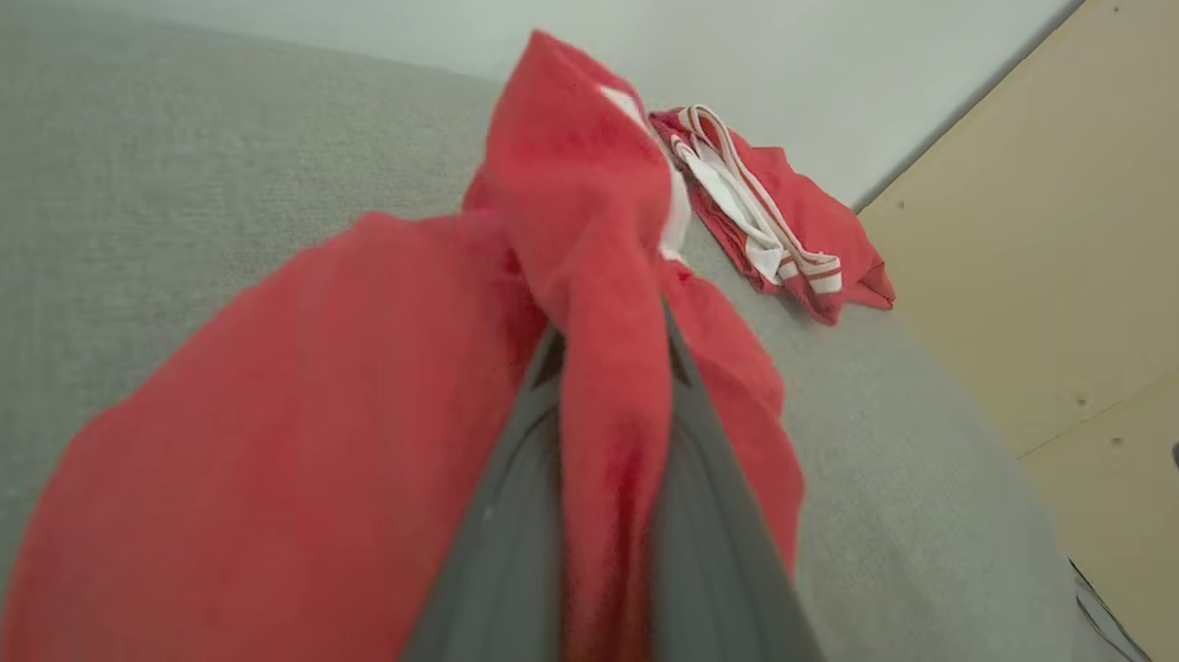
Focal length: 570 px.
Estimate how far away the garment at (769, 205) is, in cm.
38.2
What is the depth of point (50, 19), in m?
0.196
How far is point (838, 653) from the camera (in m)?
0.211
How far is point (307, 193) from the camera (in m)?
0.203
